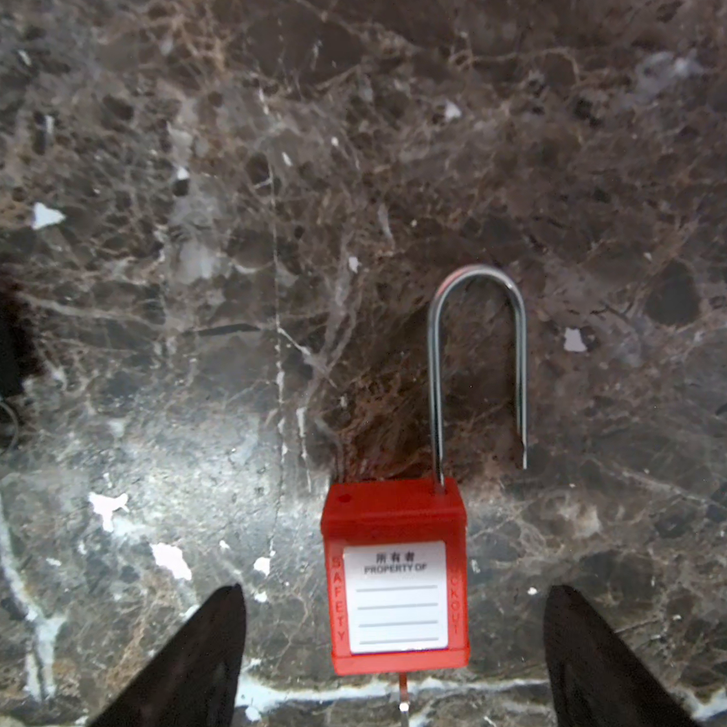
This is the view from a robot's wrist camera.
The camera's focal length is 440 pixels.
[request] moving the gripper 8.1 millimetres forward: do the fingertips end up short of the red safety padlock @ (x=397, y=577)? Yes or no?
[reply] yes
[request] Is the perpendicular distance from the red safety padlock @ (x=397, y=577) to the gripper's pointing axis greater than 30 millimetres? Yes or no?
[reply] no
